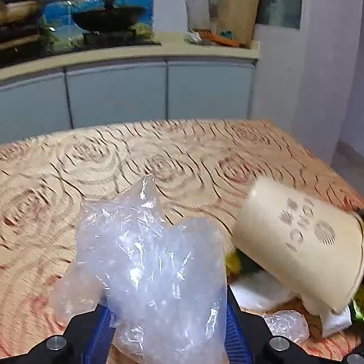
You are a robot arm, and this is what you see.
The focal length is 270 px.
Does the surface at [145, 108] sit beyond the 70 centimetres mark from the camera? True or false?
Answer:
True
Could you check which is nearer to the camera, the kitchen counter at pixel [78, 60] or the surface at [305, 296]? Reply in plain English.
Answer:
Between the kitchen counter at pixel [78, 60] and the surface at [305, 296], the one closer to the camera is the surface at [305, 296].
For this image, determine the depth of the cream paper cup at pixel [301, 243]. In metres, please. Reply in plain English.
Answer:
The cream paper cup at pixel [301, 243] has a depth from the camera of 0.141 metres.
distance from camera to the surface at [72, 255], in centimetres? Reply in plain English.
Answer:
From where the picture was taken, the surface at [72, 255] is about 20.8 centimetres away.
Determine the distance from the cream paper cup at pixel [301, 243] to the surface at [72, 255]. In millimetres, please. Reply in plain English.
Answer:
Taking depth into account, the cream paper cup at pixel [301, 243] and the surface at [72, 255] are 178 millimetres apart.
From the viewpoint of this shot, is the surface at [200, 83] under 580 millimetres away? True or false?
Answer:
False
